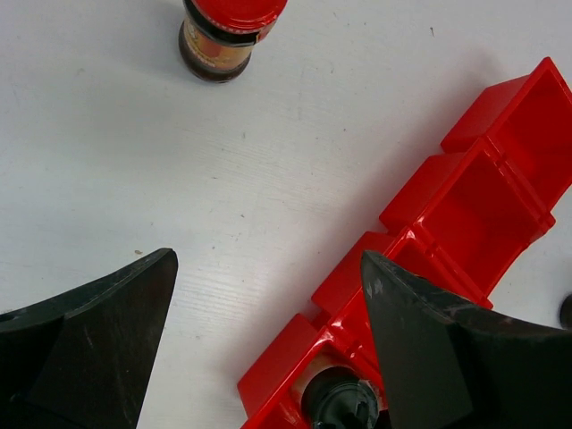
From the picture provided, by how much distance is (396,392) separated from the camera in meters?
0.105

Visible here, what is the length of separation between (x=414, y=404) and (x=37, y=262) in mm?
332

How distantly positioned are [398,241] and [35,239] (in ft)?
1.074

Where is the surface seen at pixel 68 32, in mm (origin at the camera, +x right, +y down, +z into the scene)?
(-183, -161, 300)

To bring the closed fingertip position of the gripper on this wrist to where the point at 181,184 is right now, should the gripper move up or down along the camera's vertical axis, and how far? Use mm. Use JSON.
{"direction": "up", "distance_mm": 49}

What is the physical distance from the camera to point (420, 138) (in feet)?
1.365

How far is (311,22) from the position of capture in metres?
0.364

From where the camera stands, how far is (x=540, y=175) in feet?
1.528

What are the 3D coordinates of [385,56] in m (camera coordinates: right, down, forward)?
(0.120, -0.182, 0.393)

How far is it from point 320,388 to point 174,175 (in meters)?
0.231

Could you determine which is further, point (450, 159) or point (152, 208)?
point (450, 159)

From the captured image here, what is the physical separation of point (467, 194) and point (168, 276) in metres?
0.398

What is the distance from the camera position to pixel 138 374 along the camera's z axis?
0.113 metres

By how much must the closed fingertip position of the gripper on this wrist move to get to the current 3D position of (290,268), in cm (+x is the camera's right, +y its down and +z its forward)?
(1.7, 3.8, 23.1)

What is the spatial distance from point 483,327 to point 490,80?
18.76 inches

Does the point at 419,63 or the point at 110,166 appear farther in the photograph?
the point at 419,63

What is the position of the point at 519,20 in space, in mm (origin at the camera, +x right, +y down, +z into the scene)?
(309, -254, 446)

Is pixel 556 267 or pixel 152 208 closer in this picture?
pixel 152 208

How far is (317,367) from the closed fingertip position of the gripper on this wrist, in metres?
0.199

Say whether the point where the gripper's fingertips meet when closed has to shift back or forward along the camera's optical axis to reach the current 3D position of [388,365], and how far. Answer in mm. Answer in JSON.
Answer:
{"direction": "back", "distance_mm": 37}

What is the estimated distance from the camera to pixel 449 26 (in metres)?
0.415

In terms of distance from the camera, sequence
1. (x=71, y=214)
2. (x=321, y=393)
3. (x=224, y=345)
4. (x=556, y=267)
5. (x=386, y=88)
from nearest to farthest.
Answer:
1. (x=321, y=393)
2. (x=71, y=214)
3. (x=224, y=345)
4. (x=386, y=88)
5. (x=556, y=267)

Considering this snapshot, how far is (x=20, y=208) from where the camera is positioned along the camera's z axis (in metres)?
0.301

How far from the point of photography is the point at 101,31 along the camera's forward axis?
308 millimetres

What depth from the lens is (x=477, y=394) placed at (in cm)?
6.3

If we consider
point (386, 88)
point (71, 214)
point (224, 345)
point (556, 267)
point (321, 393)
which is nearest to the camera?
point (321, 393)

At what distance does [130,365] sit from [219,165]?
0.856 feet
